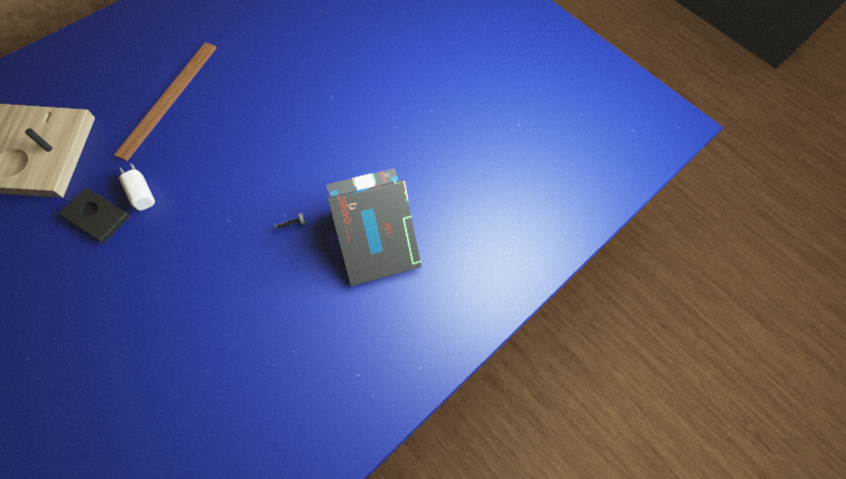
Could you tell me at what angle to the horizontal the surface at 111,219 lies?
1°
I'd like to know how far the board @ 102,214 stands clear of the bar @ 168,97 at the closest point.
5.2 centimeters
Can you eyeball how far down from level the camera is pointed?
66°
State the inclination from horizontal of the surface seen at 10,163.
0°
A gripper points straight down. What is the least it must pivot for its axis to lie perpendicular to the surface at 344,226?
44°
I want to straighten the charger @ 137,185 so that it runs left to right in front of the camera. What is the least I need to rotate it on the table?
58°
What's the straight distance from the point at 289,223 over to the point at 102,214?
21.8 centimeters
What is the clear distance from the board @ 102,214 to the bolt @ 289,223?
17.2 centimeters
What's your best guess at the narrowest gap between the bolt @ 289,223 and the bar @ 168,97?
21.4 centimeters
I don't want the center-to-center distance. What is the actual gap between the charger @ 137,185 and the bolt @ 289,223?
14.8 centimeters
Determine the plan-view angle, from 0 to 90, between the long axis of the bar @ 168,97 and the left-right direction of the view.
68°
